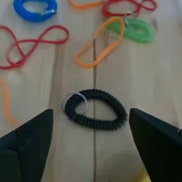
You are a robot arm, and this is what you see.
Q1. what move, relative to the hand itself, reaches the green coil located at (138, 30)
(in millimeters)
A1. 65 millimeters right, 54 millimeters up and 126 millimeters forward

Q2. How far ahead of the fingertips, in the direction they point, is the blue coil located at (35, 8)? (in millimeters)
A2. 133 millimeters

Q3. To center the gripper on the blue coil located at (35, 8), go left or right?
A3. left

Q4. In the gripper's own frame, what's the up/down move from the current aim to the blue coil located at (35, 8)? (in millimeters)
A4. 79 millimeters up

